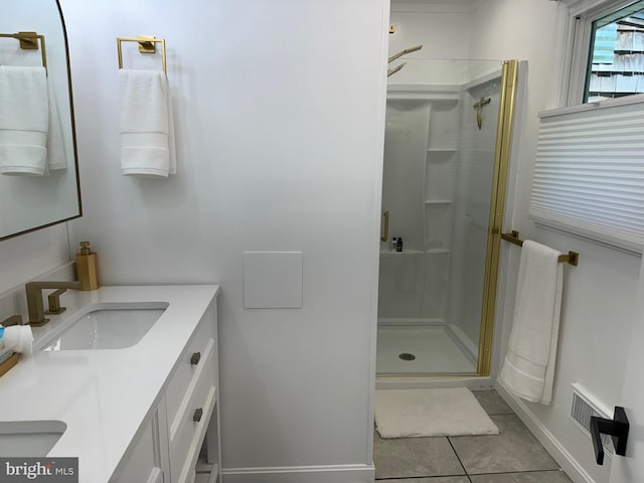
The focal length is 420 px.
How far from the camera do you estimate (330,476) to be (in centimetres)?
193

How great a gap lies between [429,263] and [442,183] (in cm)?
63

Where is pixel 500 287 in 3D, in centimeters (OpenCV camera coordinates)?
(113, 29, 269)

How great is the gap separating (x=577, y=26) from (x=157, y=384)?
7.83 feet

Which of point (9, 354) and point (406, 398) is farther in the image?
point (406, 398)

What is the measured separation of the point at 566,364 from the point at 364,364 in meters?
1.00

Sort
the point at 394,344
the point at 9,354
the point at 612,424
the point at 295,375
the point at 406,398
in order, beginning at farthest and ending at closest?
the point at 394,344, the point at 406,398, the point at 295,375, the point at 9,354, the point at 612,424

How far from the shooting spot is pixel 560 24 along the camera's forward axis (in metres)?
2.11

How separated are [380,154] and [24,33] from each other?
1224mm

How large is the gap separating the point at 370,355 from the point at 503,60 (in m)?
1.97

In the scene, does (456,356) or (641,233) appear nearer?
(641,233)

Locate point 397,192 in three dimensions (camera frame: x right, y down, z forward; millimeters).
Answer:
(589, -379, 3281)

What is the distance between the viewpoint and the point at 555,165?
2.06m

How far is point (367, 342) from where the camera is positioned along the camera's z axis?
1845 mm

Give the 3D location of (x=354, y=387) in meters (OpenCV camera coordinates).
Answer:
(0.15, 0.65, 1.88)

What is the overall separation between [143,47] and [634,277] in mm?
2042

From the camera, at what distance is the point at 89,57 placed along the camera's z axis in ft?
5.15

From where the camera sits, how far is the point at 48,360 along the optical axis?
106 cm

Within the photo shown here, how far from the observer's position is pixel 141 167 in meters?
1.50

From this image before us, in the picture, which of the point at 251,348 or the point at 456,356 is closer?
the point at 251,348

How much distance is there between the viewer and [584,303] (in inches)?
74.9

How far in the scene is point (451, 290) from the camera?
3.31 metres

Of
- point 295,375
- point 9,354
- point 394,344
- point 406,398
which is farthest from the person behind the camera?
point 394,344
